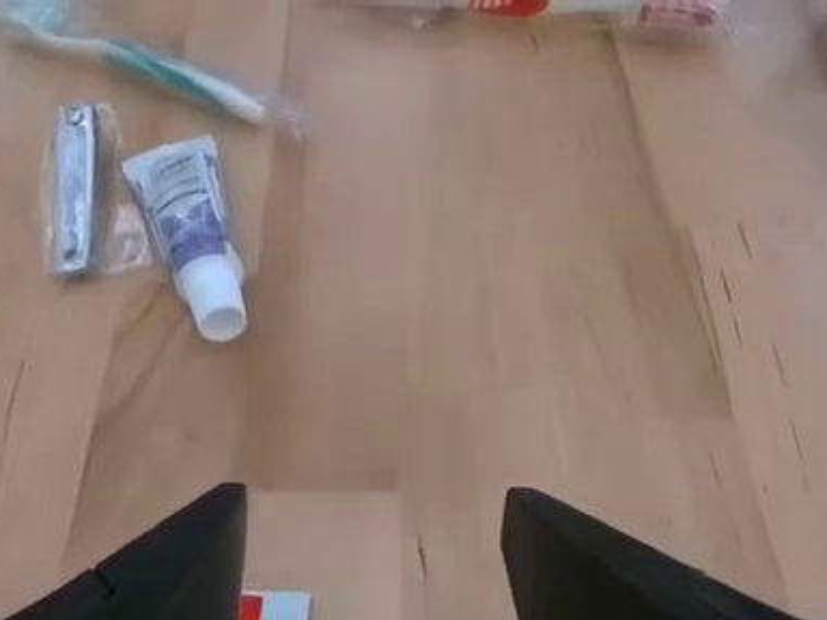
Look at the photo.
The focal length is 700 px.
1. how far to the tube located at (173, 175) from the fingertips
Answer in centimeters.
Around 18.3 centimeters.
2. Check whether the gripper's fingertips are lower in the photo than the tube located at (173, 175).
Yes.
